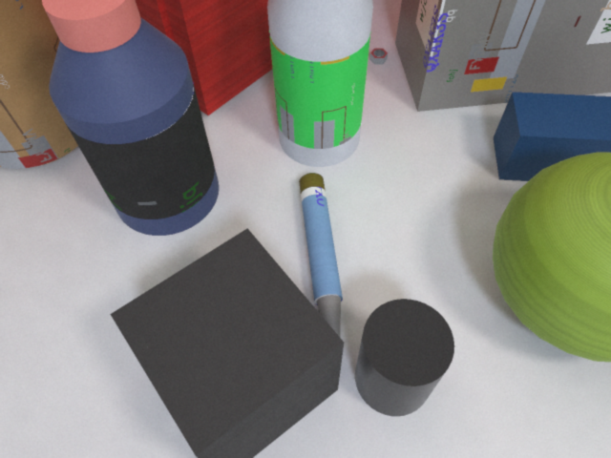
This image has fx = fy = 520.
width across the cylinder located at (402, 356) ... 3.0 cm
far object the nut located at (376, 55) vs the bottle located at (133, 114) ... The nut
lens-to-block located at (233, 349) distance ... 16.9 cm
